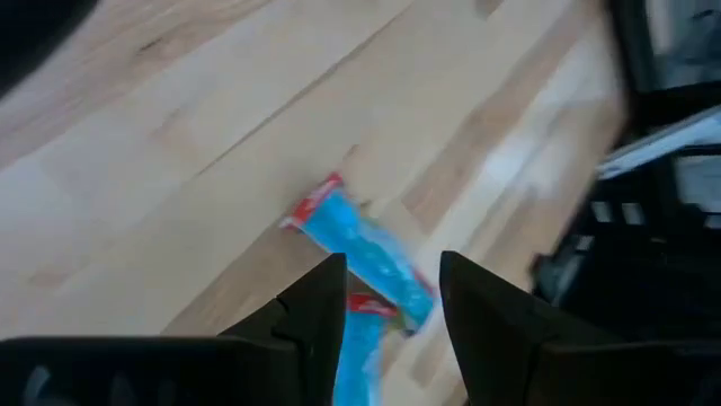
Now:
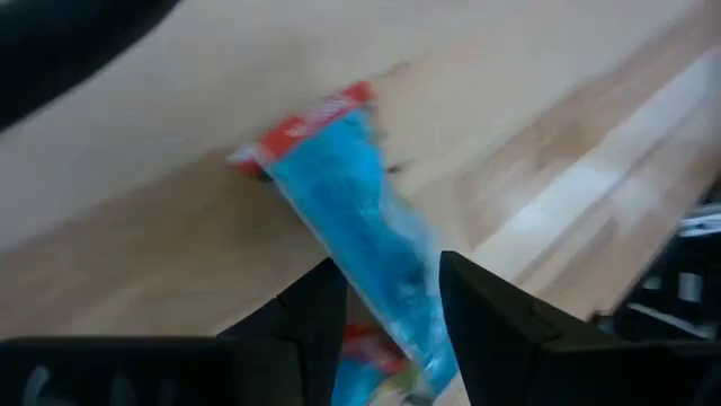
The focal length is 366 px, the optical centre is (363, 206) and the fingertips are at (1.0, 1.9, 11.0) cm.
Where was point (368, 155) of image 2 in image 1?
[347, 210]
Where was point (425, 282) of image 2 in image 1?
[395, 263]
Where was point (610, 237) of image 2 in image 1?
[534, 197]
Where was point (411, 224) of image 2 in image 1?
[378, 236]
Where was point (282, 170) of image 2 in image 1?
[308, 228]
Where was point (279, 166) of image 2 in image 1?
[306, 226]
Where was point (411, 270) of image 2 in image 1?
[385, 259]
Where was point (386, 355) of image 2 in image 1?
[383, 309]
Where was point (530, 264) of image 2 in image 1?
[471, 236]
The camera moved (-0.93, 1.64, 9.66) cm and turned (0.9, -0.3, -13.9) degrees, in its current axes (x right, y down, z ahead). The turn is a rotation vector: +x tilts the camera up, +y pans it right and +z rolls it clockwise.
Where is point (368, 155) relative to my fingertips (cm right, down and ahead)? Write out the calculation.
Match in image 1: (347, 210)
Lens distortion: small
Without the rotation = (347, 210) rotated by (-0.9, 0.3, 13.9) degrees = (348, 212)
Shift in y = 212 - 155 = 57 px
Pixels from centre = 212 - 206 = 6 px
Depth = (focal length * move down - pixels from centre * move ahead) / shift = (366 * 1.64 - 6 * 9.66) / 57 = (600.24 - 57.96) / 57 = 542.28 / 57 = 9.5 cm
Right of the camera = (x - centre x) * depth / focal length = (368 - 363) * 9.5 / 366 = 0.1 cm
Down from the camera = (y - centre y) * depth / focal length = (155 - 206) * 9.5 / 366 = -1.3 cm
Offset = (right, down, depth) - fingertips = (0.1, -1.3, 9.5) - (1.0, 1.9, 11.0) = (-0.9, -3.2, -1.5) cm
Would the fingertips close on that exact spot? no
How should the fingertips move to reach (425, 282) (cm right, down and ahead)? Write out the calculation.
Match in image 1: (395, 263)
Lens distortion: small
Without the rotation = (395, 263) rotated by (-0.9, 0.3, 13.9) degrees = (382, 275)
Shift in x = 382 - 425 = -43 px
Pixels from centre = 382 - 363 = 19 px
Depth = (focal length * move right - pixels from centre * move ahead) / shift = (366 * (-0.93) - 19 * 9.66) / (-43) = (-340.38 - 183.54) / (-43) = -523.92 / (-43) = 12.2 cm
Right of the camera = (x - centre x) * depth / focal length = (425 - 363) * 12.2 / 366 = 2.1 cm
Down from the camera = (y - centre y) * depth / focal length = (282 - 206) * 12.2 / 366 = 2.5 cm
Offset = (right, down, depth) - fingertips = (2.1, 2.5, 12.2) - (1.0, 1.9, 11.0) = (1.1, 0.6, 1.2) cm
Would the fingertips close on that exact spot? maybe
